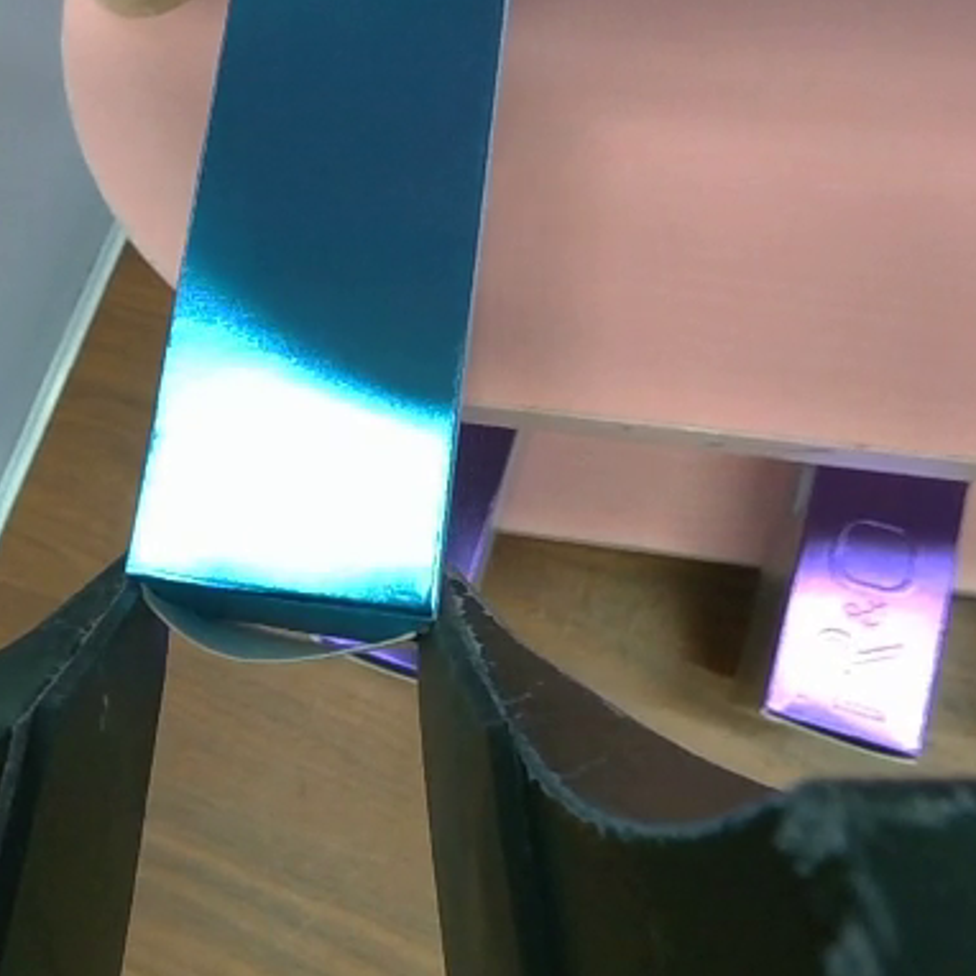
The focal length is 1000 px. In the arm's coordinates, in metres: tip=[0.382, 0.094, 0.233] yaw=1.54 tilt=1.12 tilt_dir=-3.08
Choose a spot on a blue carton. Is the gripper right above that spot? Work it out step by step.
Blue carton: pixel (356, 180)
Spot straight below the gripper: (291, 581)
Offset right in the image ≈ 0.014 m
Offset up in the image ≈ 0.050 m
Image right, in the arm's axes = (cos(yaw), sin(yaw)) = (cos(1.54), sin(1.54)) = (0.031, 1.000)
Image up, in the arm's axes = (-sin(yaw), cos(yaw)) = (-1.000, 0.031)
Move = offset right × image right + offset up × image up = 0.014 × (0.031, 1.000) + 0.050 × (-1.000, 0.031) = (-0.050, 0.016) m
Target = tip + move = (0.382, 0.094) + (-0.050, 0.016) = (0.332, 0.110) m
Length of the move = √((-0.050)² + 0.016²) = 0.052 m
Lined up (within 0.02 m)? 0.052 ≥ 0.02, so no
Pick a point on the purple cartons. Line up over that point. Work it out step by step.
Purple cartons: pixel (862, 601)
Spot straight below the gripper: (291, 581)
Offset right in the image ≈ 0.125 m
Offset up in the image ≈ 0.007 m (measured parallel to the ground, though from here the point appears below the landing spot)
Image right, in the arm's axes = (cos(yaw), sin(yaw)) = (cos(1.54), sin(1.54)) = (0.031, 1.000)
Image up, in the arm's axes = (-sin(yaw), cos(yaw)) = (-1.000, 0.031)
Move = offset right × image right + offset up × image up = 0.125 × (0.031, 1.000) + 0.007 × (-1.000, 0.031) = (-0.003, 0.125) m
Target = tip + move = (0.382, 0.094) + (-0.003, 0.125) = (0.379, 0.219) m
Length of the move = √((-0.003)² + 0.125²) = 0.125 m
Already lined up (within 0.02 m)? 0.125 ≥ 0.02, so no
